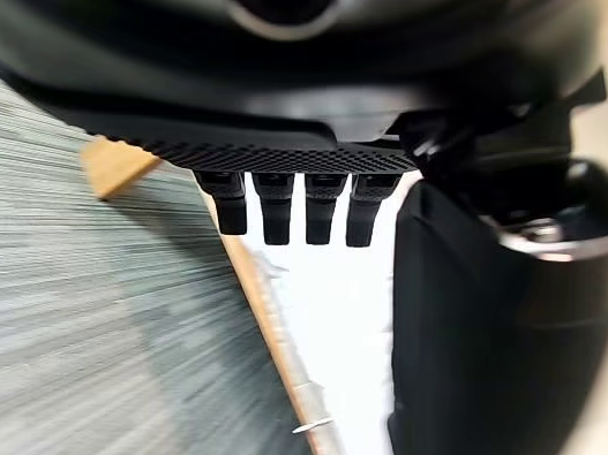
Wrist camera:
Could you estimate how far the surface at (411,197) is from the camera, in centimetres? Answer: Around 7 cm.
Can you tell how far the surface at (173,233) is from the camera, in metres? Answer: The surface at (173,233) sits about 1.09 m away.
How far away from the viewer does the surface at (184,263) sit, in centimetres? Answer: Close to 106 cm.
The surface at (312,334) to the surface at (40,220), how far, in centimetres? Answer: 63 cm or so.
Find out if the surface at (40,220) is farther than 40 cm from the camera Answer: yes
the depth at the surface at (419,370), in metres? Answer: About 0.07 m from the camera.
